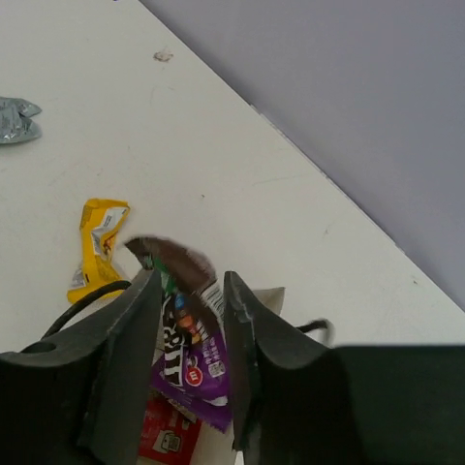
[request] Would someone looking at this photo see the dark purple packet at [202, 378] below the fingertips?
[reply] yes
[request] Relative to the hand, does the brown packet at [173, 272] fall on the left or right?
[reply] left
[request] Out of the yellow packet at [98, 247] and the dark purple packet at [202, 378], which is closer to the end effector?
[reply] the dark purple packet
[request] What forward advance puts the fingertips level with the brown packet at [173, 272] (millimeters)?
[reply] approximately 47 millimetres
